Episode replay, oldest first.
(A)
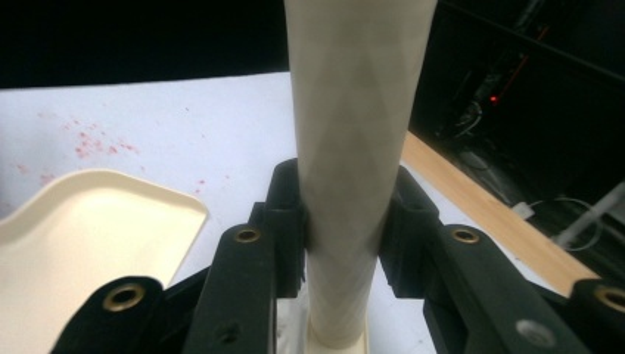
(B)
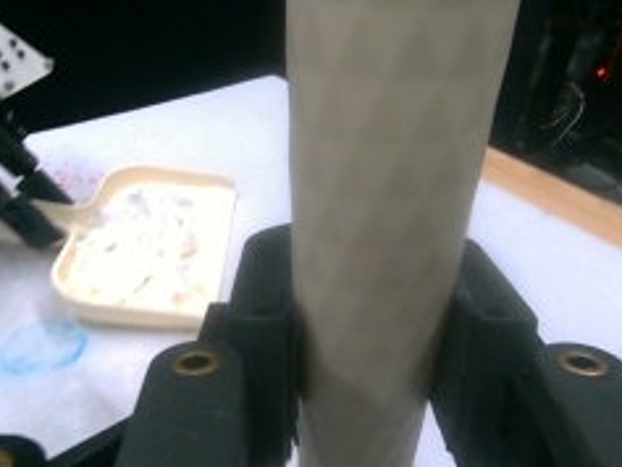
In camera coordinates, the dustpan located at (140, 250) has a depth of 41.8 cm.
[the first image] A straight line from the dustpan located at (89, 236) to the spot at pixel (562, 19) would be 196.2 cm long.
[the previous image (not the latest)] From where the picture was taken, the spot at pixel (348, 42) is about 5.4 cm away.
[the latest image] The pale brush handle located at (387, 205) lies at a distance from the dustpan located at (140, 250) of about 37.5 cm.
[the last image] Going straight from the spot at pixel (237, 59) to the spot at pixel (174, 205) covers 109.9 cm.
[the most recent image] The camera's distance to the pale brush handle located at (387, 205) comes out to 6.8 cm.
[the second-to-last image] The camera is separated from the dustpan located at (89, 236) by 22.7 cm.
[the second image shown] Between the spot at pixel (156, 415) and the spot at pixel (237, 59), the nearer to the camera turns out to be the spot at pixel (156, 415).
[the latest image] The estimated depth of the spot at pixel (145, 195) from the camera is 46.2 cm.
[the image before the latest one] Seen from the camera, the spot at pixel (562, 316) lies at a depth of 6.2 cm.
